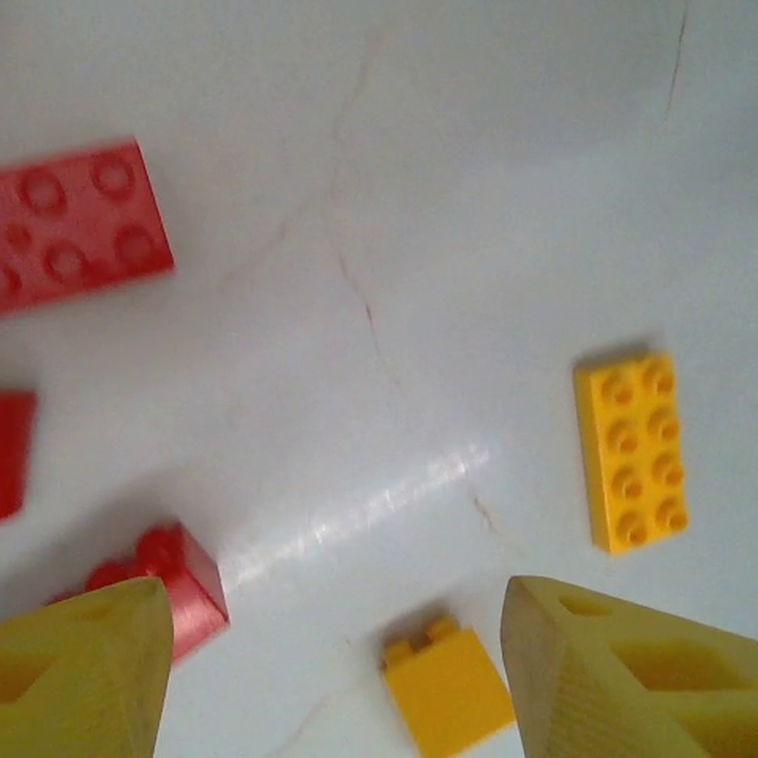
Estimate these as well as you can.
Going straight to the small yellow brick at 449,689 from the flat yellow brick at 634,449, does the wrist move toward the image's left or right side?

left

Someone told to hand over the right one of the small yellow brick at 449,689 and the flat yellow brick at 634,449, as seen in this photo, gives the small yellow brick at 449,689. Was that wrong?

yes

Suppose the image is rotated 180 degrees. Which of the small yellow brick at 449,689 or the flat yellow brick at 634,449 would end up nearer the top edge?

the small yellow brick

